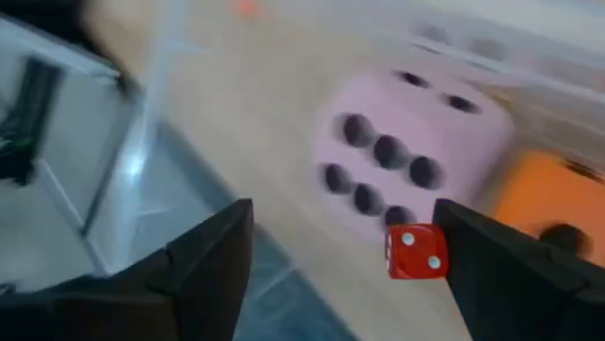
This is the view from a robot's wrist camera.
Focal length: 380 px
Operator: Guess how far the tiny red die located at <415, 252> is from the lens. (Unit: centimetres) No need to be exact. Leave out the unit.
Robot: 10
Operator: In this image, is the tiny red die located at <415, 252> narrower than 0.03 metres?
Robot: yep
